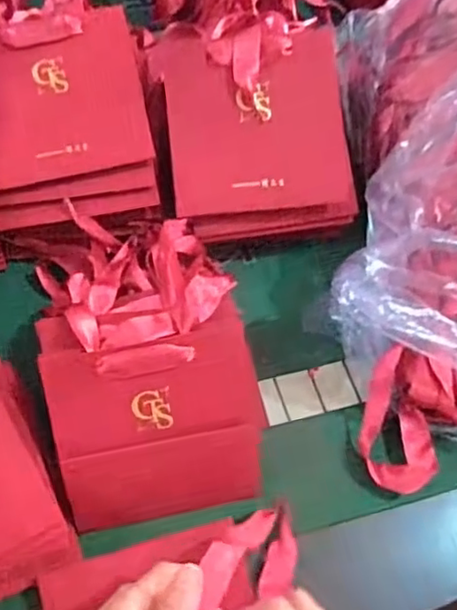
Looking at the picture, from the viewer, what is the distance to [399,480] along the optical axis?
1.472 ft

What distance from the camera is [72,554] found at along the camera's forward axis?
1.279 feet

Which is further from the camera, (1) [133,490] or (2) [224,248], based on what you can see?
(2) [224,248]

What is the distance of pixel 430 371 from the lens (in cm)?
45.9

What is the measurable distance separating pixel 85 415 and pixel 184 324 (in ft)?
0.303

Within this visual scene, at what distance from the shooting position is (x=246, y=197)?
49.8cm

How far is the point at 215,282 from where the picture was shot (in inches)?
17.41

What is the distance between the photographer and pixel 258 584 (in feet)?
1.334

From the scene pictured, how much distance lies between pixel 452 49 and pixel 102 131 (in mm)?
292

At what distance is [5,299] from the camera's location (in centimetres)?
50.5

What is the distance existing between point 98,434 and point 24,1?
503 mm

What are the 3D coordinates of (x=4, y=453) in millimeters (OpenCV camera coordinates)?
(-150, 100, 386)

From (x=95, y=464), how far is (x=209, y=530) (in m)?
0.092

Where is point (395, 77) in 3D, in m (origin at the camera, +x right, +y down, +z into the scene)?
(0.143, -0.196, 0.552)

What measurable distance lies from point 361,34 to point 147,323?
15.18 inches

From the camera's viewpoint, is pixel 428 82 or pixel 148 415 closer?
pixel 148 415

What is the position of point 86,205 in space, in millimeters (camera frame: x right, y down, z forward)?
(-116, -80, 486)

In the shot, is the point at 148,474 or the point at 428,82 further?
the point at 428,82

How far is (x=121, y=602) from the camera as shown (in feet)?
1.113

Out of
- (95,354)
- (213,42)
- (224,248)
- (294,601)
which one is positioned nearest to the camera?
(294,601)

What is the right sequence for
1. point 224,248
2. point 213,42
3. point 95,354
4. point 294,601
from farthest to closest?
point 224,248 → point 213,42 → point 95,354 → point 294,601

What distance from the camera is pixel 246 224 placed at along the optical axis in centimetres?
50.5

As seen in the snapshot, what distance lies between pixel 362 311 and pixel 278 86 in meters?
0.203
